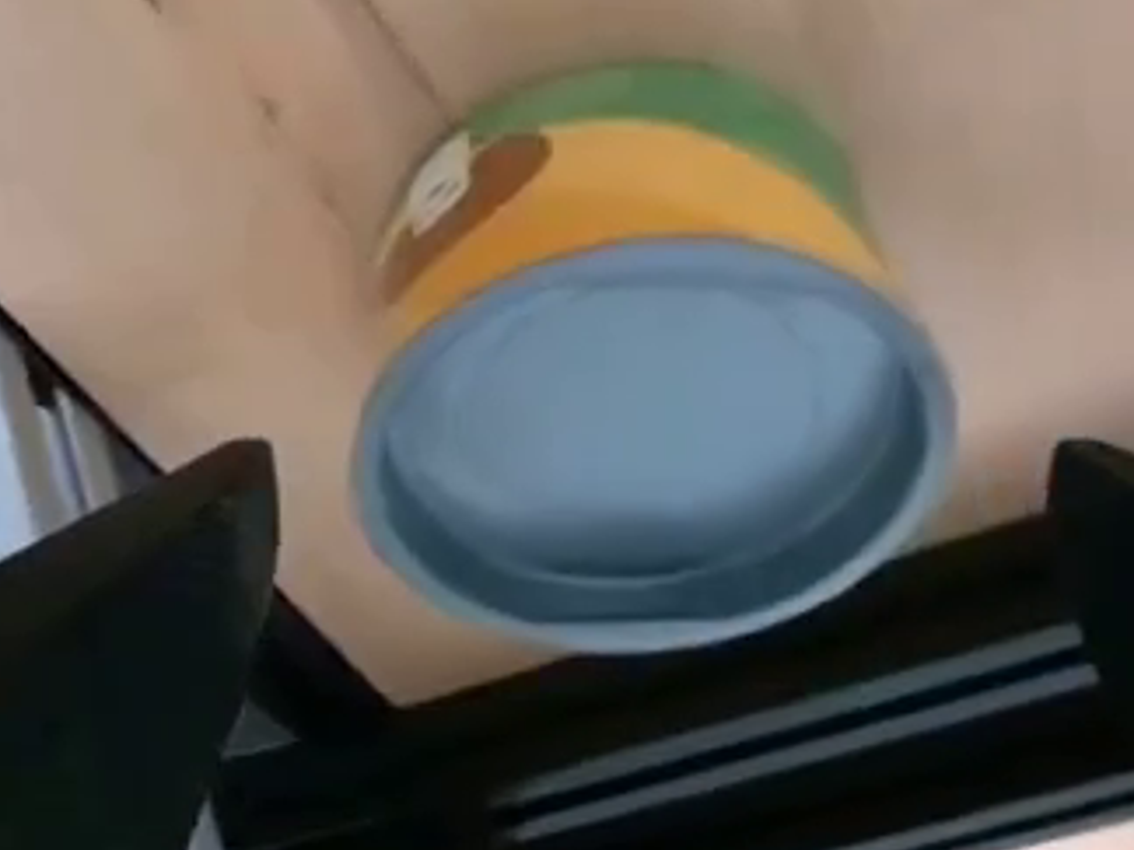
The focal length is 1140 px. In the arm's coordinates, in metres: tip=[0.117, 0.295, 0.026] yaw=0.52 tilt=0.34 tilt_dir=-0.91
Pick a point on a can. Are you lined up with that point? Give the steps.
Can: at (537, 473)
Spot straight below the gripper: (657, 339)
Offset right in the picture ≈ -0.014 m
Offset up in the picture ≈ -0.021 m
Picture right, in the arm's axes = (cos(yaw), sin(yaw)) = (cos(0.52), sin(0.52)) = (0.868, 0.497)
Picture up, in the arm's axes = (-sin(yaw), cos(yaw)) = (-0.497, 0.868)
Move = offset right · picture right + offset up · picture up = -0.014 · (0.868, 0.497) + (-0.021) · (-0.497, 0.868) = (-0.002, -0.025) m
Target = tip + move = (0.117, 0.295) + (-0.002, -0.025) = (0.115, 0.270) m
Length of the move = √((-0.002)² + (-0.025)²) = 0.025 m
Lined up (within 0.02 m)? 0.025 ≥ 0.02, so no
